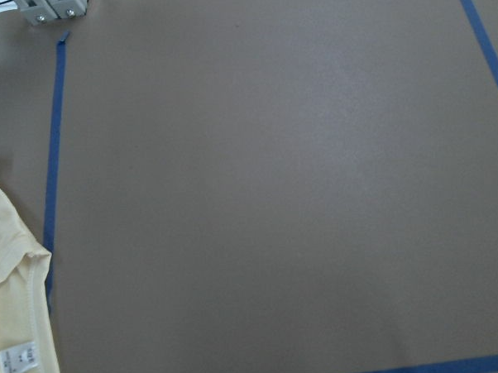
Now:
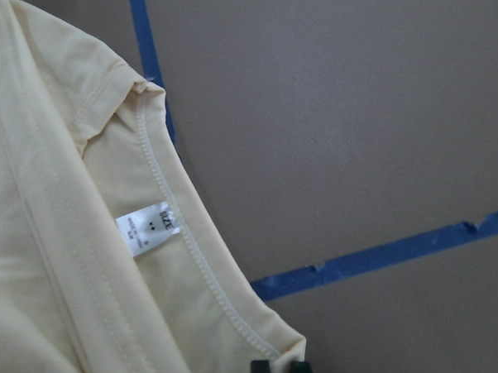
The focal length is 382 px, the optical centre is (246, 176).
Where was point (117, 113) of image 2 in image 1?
[16, 267]
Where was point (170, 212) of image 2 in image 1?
[34, 350]
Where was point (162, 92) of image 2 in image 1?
[48, 255]
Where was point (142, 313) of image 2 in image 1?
out of view
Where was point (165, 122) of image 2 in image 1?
[44, 281]
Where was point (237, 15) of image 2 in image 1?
[117, 190]
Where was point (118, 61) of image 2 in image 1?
[20, 232]
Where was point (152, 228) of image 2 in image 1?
[20, 360]
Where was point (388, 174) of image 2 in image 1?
[174, 347]
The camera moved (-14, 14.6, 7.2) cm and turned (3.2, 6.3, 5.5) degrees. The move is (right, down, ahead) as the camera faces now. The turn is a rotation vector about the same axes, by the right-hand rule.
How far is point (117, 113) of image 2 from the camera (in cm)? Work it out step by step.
Same point in image 1: (16, 267)
Lens distortion: small
With the camera's turn undone = (16, 267) rotated by (-3.2, -6.3, -5.5) degrees = (-38, 324)
Disparity in y = 324 − 113 = 211 px
Pixels from centre = 324 − 176 = 148 px
Depth = (focal length × move down − pixels from centre × move ahead) / disparity = (382 × 14.6 − 148 × 7.2) / 211 = (5577.2 − 1065.6) / 211 = 4511.6 / 211 = 21.4 cm
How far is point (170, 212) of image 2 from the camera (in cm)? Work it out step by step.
Same point in image 1: (34, 350)
Lens distortion: small
With the camera's turn undone = (34, 350) rotated by (-3.2, -6.3, -5.5) degrees = (-11, 414)
Disparity in y = 414 − 212 = 202 px
Pixels from centre = 414 − 176 = 238 px
Depth = (focal length × move down − pixels from centre × move ahead) / disparity = (382 × 14.6 − 238 × 7.2) / 202 = (5577.2 − 1713.6) / 202 = 3863.6 / 202 = 19.1 cm
